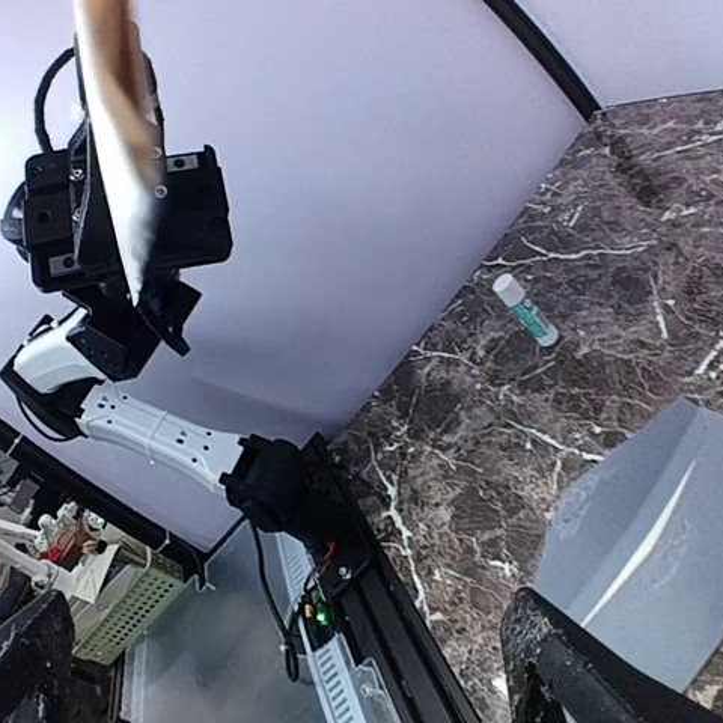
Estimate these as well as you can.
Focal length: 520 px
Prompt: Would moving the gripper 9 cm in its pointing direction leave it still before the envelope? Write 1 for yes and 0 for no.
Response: 1

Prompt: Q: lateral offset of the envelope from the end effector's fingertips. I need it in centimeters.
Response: 25.1 to the right

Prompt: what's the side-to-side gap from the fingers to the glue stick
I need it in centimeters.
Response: 23.2 to the right

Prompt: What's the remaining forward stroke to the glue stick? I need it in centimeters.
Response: 37.9

